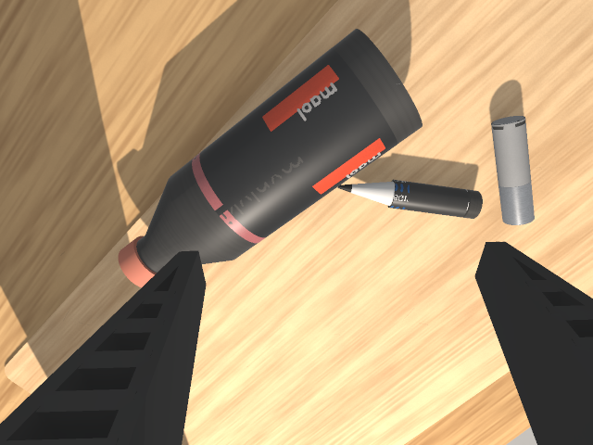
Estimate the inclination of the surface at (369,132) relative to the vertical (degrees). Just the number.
69
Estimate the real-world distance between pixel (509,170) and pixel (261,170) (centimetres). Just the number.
15.1
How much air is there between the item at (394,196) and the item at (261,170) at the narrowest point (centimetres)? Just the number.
1.2
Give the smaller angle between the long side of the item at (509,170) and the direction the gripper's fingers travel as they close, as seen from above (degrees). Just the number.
76
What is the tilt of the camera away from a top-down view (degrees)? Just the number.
20
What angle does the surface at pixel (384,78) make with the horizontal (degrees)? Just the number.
10
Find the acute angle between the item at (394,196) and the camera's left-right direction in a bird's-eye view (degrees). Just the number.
8
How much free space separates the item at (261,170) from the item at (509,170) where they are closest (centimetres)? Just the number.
5.2
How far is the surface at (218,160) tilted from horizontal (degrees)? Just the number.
47
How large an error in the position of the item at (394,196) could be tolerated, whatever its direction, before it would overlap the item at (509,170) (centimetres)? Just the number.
1.2
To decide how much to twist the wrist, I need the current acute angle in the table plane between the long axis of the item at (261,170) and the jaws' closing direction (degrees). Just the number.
35
